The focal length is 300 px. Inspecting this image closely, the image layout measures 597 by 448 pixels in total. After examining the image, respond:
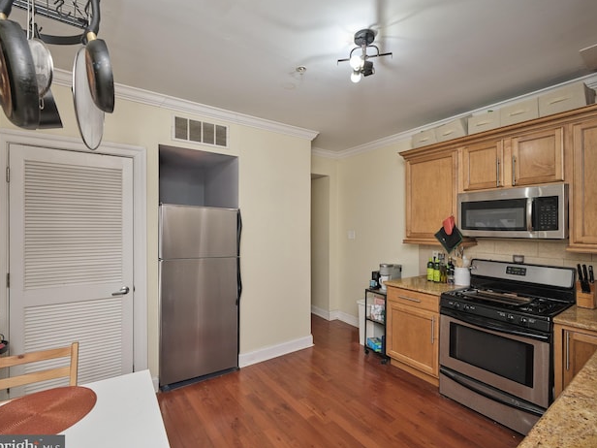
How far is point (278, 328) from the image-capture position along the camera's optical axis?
3.47m

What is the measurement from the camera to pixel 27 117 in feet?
2.32

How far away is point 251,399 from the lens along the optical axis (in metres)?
2.57

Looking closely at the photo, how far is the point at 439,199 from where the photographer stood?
308cm

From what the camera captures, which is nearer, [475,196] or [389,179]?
[475,196]

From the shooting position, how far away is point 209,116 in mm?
3034

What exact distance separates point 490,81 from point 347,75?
1.22 metres

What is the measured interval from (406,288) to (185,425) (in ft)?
7.35

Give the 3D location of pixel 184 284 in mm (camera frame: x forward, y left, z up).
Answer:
(2829, 1089, -581)

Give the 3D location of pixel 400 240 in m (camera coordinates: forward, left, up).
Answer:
(3.83, -1.33, -0.22)

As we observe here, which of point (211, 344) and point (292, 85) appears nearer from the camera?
point (292, 85)

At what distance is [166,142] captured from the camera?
2.82m

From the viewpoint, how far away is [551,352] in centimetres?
199

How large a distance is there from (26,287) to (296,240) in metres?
2.47

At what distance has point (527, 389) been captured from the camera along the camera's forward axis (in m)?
2.06

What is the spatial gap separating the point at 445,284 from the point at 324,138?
2325 millimetres

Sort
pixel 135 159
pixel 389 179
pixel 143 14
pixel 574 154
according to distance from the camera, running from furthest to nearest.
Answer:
1. pixel 389 179
2. pixel 135 159
3. pixel 574 154
4. pixel 143 14

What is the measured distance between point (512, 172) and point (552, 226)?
0.55 meters

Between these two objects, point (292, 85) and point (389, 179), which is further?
point (389, 179)

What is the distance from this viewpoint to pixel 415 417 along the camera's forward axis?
2.30 meters

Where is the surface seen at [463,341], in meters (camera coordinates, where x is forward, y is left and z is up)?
(2.46, -1.38, -0.99)

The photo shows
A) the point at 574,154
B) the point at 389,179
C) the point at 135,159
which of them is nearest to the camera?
the point at 574,154

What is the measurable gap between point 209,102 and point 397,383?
324cm
